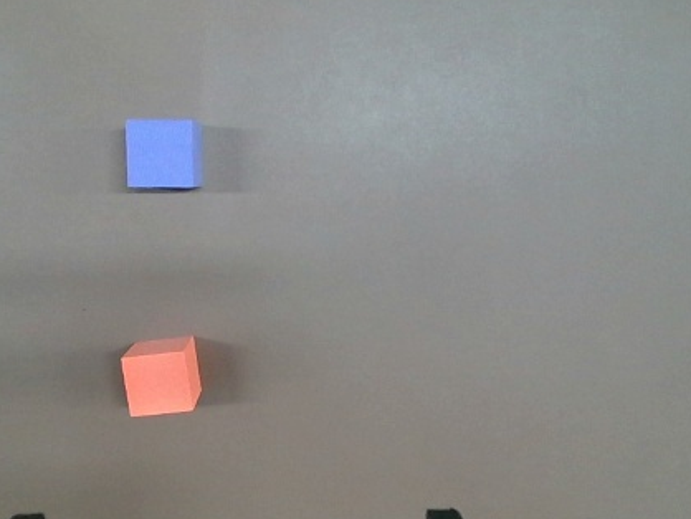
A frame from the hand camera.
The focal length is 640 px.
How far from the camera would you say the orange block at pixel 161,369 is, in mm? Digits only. 606
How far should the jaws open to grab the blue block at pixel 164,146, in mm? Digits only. 64
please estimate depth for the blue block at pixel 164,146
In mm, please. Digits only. 565
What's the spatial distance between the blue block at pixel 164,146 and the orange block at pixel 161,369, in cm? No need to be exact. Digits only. 21
